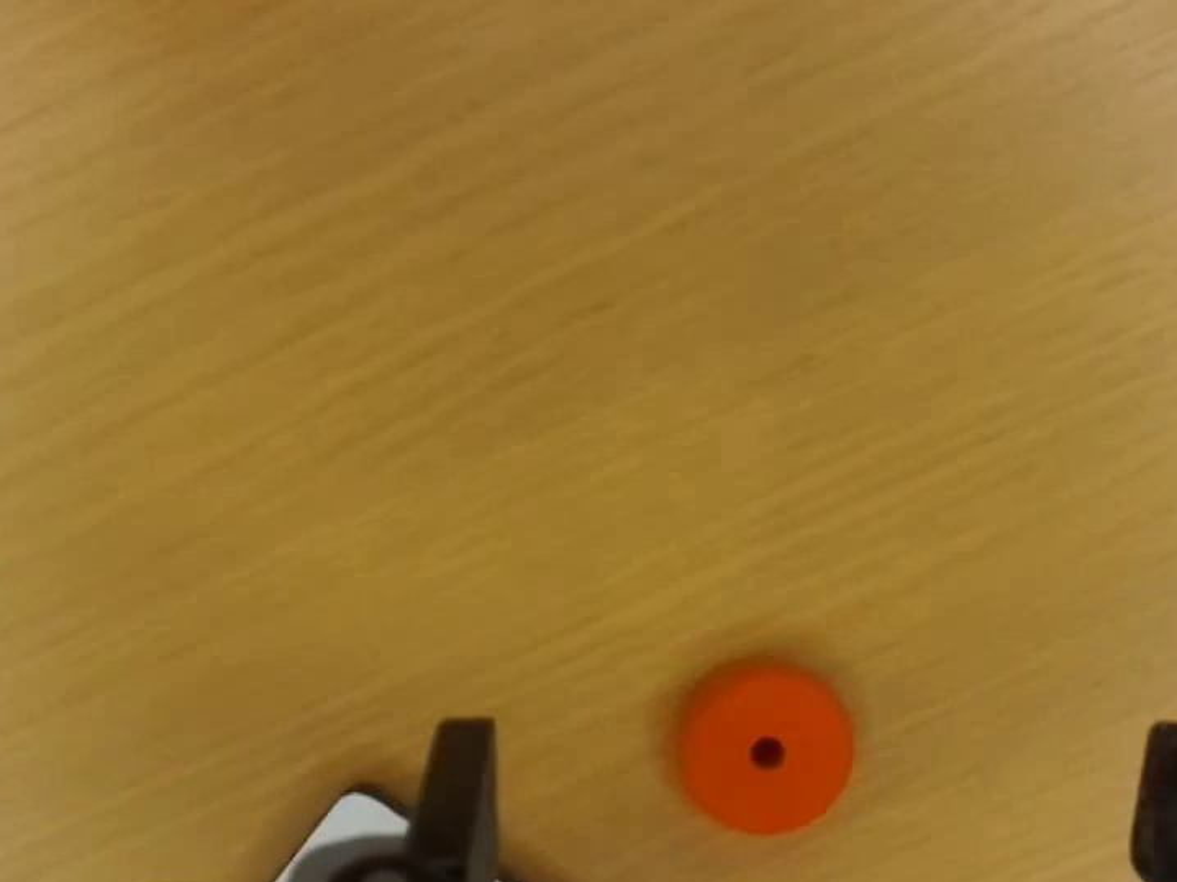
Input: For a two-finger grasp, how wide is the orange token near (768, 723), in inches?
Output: I'd put it at 1.5 in.
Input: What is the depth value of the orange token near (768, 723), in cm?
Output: The camera is 24.7 cm from the orange token near (768, 723).
